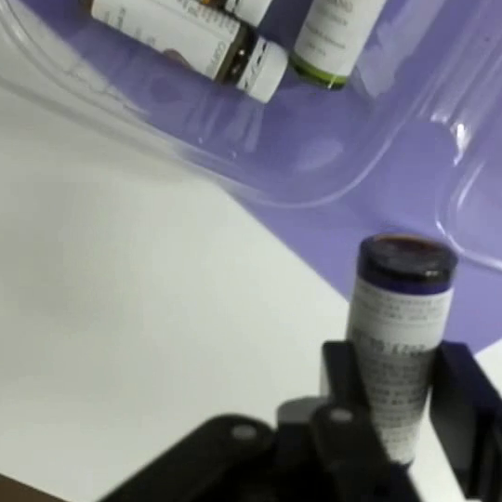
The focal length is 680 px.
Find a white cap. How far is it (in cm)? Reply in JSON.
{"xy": [260, 77], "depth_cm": 26.7}
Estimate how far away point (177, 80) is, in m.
0.279
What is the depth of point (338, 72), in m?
0.244
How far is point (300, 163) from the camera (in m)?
0.295
